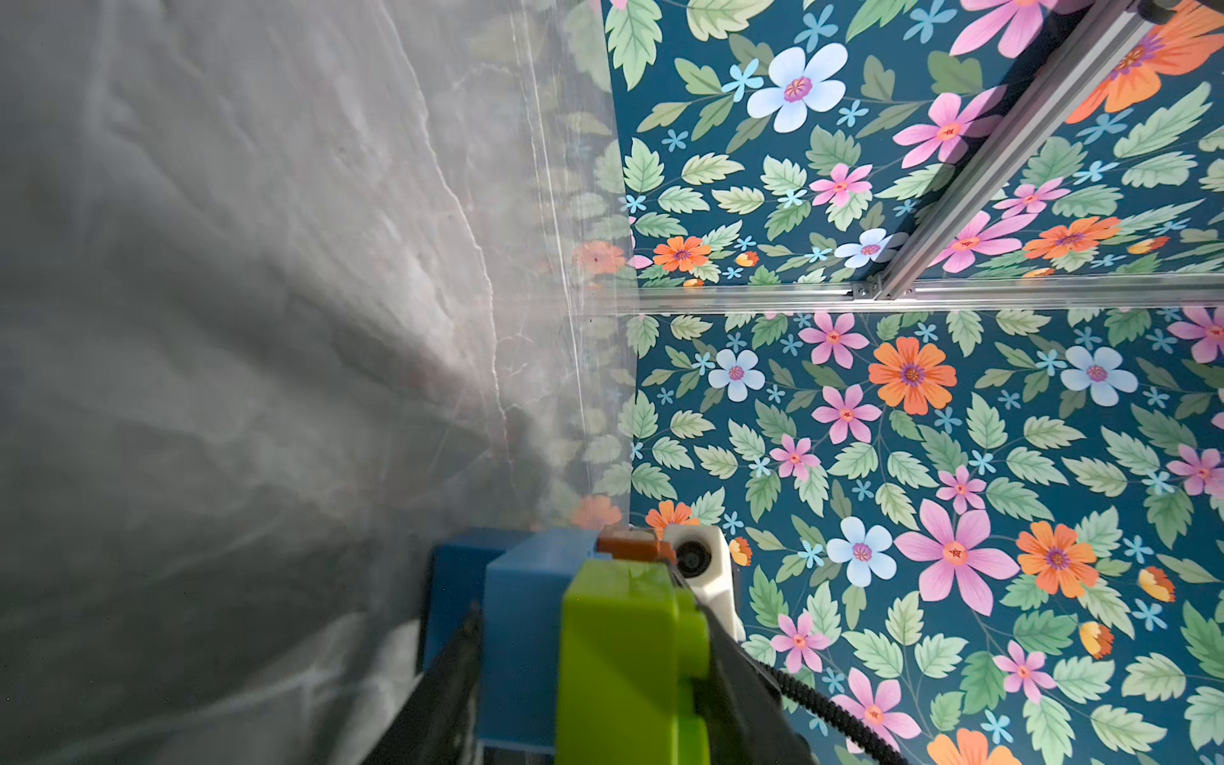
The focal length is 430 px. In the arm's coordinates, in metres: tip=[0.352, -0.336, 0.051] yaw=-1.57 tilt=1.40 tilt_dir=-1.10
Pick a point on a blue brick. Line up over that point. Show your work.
Blue brick: pixel (524, 637)
Where the gripper would land: (436, 611)
Gap right in the picture: about -0.019 m (measured parallel to the ground, though from here the point appears right of the landing spot)
Gap up in the picture: about 0.007 m (measured parallel to the ground, though from here the point appears below the landing spot)
Picture right, in the arm's axes = (cos(yaw), sin(yaw)) = (cos(-1.57), sin(-1.57)) = (0.001, -1.000)
Picture up, in the arm's axes = (-sin(yaw), cos(yaw)) = (1.000, 0.001)
Move = gap right * picture right + gap up * picture up = -0.019 * (0.001, -1.000) + 0.007 * (1.000, 0.001) = (0.007, 0.019) m
New position = tip + move = (0.352, -0.336) + (0.007, 0.019) = (0.359, -0.317) m
Distance to move = sqrt(0.007^2 + 0.019^2) = 0.02025 m
Lined up to begin with (within 0.02 m)? 0.02025 >= 0.02, so no
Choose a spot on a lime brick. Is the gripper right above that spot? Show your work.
Lime brick: pixel (628, 662)
Where the gripper would land: (436, 611)
Gap right in the picture: about -0.029 m (measured parallel to the ground, though from here the point appears right of the landing spot)
Gap up in the picture: about 0.011 m (measured parallel to the ground, though from here the point appears below the landing spot)
Picture right, in the arm's axes = (cos(yaw), sin(yaw)) = (cos(-1.57), sin(-1.57)) = (0.001, -1.000)
Picture up, in the arm's axes = (-sin(yaw), cos(yaw)) = (1.000, 0.001)
Move = gap right * picture right + gap up * picture up = -0.029 * (0.001, -1.000) + 0.011 * (1.000, 0.001) = (0.011, 0.029) m
New position = tip + move = (0.352, -0.336) + (0.011, 0.029) = (0.363, -0.307) m
Distance to move = sqrt(0.011^2 + 0.029^2) = 0.031 m
Lined up (within 0.02 m)? 0.031 >= 0.02, so no
